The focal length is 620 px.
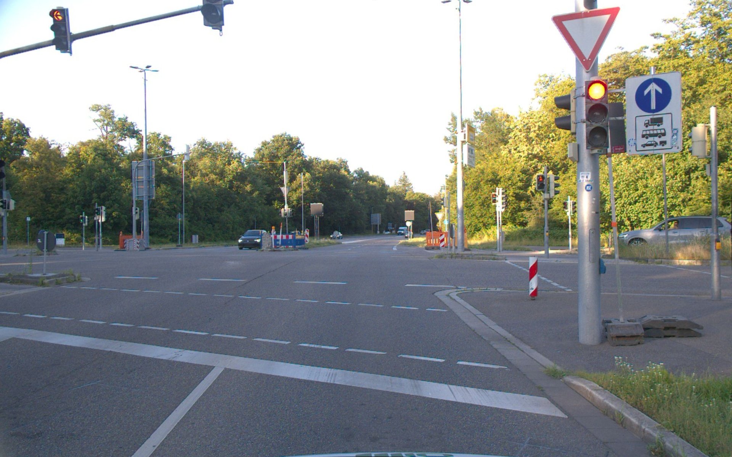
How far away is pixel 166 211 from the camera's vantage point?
7994 cm

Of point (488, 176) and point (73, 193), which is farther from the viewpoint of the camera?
point (73, 193)

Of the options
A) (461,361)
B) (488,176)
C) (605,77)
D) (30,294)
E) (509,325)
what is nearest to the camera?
(461,361)

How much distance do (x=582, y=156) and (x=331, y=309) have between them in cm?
515

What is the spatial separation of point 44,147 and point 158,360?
69.5 metres

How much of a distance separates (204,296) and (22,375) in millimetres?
6784

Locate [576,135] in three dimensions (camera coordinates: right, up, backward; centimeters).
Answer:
(268, 112, -805)

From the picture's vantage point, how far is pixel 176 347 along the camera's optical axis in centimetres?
768

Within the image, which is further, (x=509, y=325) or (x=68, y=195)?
(x=68, y=195)

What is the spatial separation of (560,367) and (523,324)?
292 centimetres

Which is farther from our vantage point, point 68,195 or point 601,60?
point 68,195

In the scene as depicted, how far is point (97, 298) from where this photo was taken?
510 inches

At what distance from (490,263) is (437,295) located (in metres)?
9.18

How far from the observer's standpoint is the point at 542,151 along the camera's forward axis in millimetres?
65656

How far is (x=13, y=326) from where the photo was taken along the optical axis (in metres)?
9.31

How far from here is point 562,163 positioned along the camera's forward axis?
60.7 meters

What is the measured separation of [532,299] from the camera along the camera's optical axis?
1208cm

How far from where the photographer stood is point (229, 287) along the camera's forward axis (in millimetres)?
14990

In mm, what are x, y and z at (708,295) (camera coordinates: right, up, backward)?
(6796, -1354, -12410)

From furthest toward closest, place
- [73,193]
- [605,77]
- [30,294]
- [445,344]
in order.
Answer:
[73,193] > [30,294] > [445,344] > [605,77]

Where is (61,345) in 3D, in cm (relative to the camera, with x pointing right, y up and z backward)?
(-397, -148, -787)

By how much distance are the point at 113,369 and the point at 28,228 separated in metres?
64.9

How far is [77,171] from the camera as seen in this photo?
75.8 m
